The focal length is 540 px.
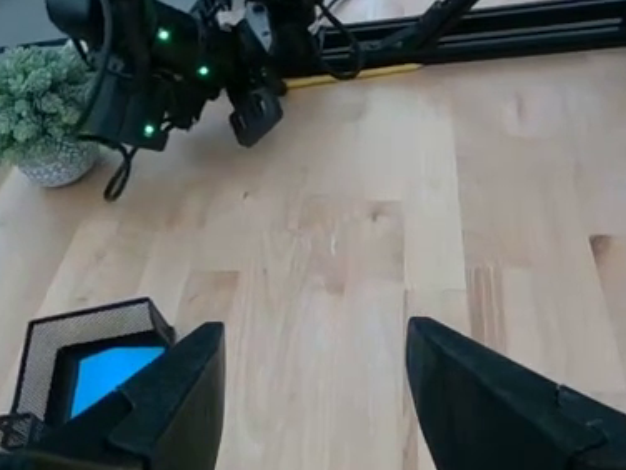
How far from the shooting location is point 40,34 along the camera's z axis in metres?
2.92

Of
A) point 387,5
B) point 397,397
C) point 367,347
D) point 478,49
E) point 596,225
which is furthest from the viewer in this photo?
point 387,5

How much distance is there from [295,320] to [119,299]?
167mm

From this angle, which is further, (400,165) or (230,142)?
(230,142)

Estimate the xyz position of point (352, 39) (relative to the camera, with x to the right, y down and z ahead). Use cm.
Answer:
(4.4, -22.7, 63.7)

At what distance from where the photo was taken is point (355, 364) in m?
0.40

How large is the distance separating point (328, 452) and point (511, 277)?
195mm

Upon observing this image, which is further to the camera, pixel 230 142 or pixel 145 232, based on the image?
pixel 230 142

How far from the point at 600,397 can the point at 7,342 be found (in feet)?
1.55

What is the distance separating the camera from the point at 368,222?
491 mm

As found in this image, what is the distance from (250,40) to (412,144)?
19.9 centimetres

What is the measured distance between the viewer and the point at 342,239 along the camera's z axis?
0.48 meters

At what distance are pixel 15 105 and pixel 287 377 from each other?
1.214 ft

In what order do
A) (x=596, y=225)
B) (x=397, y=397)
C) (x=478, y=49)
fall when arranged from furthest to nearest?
(x=478, y=49), (x=596, y=225), (x=397, y=397)

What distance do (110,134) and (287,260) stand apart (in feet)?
0.63

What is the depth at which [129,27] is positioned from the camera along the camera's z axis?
0.41m

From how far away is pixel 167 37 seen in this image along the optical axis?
1.510ft

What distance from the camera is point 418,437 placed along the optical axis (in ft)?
1.19

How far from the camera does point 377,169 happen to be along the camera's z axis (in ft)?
1.74

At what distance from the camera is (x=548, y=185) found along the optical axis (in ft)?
1.60

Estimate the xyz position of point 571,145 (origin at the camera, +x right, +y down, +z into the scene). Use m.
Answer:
(0.234, -0.081, 0.514)

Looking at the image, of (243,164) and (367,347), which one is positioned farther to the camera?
(243,164)

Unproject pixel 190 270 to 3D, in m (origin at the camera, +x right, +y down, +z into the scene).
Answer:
(-0.113, 0.033, 0.486)
